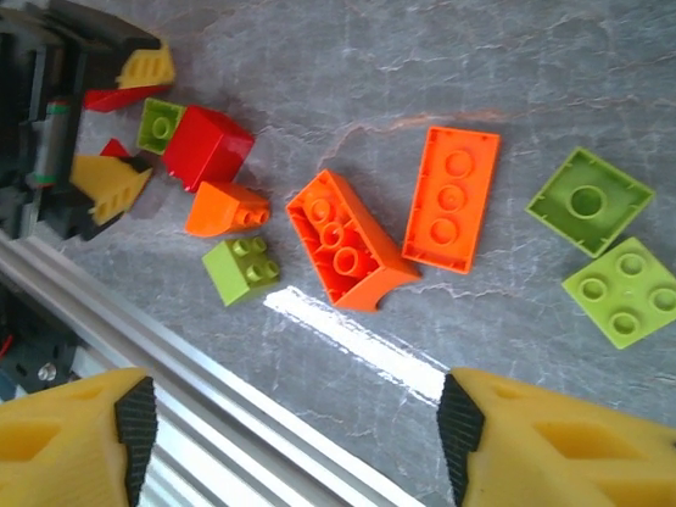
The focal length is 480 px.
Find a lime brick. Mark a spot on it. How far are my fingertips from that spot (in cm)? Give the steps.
Where the fingertips would meet: pixel (296, 389), depth: about 9.3 cm
Lime brick: pixel (626, 293), depth: about 18.0 cm
Ahead = object depth - fingertip depth = 18.0 - 9.3 = 8.7 cm
Right of the fingertips: about 12.6 cm
Down from the fingertips: about -0.4 cm
Total distance = sqrt(ahead^2 + right^2 + down^2) = sqrt(8.7^2 + 12.6^2 + (-0.4)^2) = 15.3 cm
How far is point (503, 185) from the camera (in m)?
0.22
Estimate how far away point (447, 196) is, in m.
0.22
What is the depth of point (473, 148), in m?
0.21
